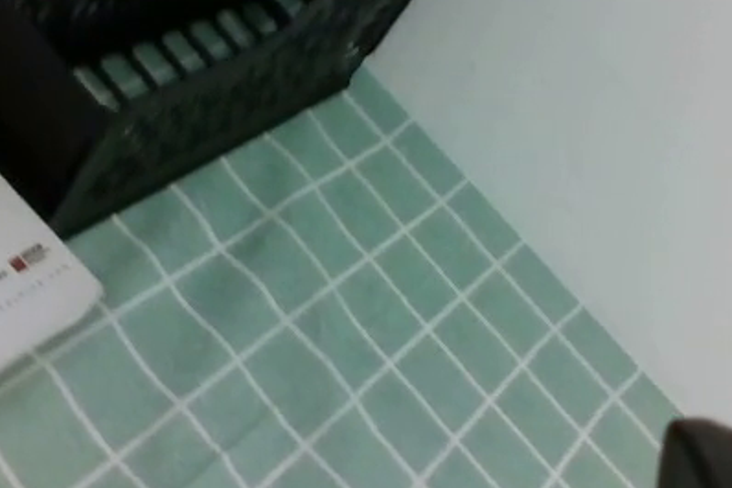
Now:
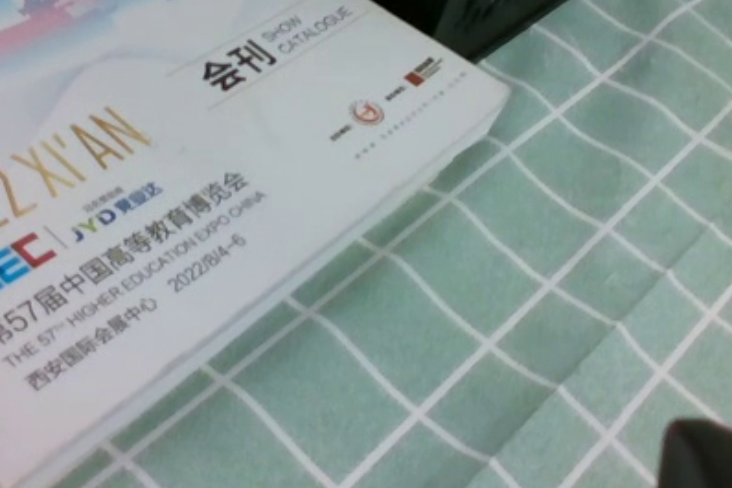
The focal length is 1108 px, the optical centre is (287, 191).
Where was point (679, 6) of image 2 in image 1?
[306, 184]
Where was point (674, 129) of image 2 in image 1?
[267, 310]
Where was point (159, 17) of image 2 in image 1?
out of view
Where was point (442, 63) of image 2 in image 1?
[48, 251]
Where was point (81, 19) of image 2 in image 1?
out of view
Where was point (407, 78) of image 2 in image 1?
[11, 262]
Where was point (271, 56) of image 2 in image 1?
out of view
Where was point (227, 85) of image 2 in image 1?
out of view
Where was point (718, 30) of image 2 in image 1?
[334, 213]
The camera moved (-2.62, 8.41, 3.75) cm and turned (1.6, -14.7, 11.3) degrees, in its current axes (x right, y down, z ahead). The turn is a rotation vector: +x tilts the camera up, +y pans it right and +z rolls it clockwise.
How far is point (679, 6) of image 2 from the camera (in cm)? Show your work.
Same point in image 1: (306, 184)
Lens distortion: small
With the camera's turn undone = (306, 184) rotated by (-1.6, 14.7, -11.3) degrees = (597, 183)
Disparity in y = 183 − 6 = 177 px
Pixels from centre = 183 − 191 = -8 px
Depth = (focal length × move down − pixels from centre × move ahead) ÷ disparity = (1108 × 8.41 − (-8) × 3.75) ÷ 177 = (9318.28 − (-30)) ÷ 177 = 9348.28 ÷ 177 = 52.8 cm
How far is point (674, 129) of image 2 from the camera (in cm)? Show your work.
Same point in image 1: (267, 310)
Lens distortion: small
With the camera's turn undone = (267, 310) rotated by (-1.6, 14.7, -11.3) degrees = (583, 319)
Disparity in y = 319 − 129 = 190 px
Pixels from centre = 319 − 191 = 128 px
Depth = (focal length × move down − pixels from centre × move ahead) ÷ disparity = (1108 × 8.41 − 128 × 3.75) ÷ 190 = (9318.28 − 480) ÷ 190 = 8838.28 ÷ 190 = 46.5 cm
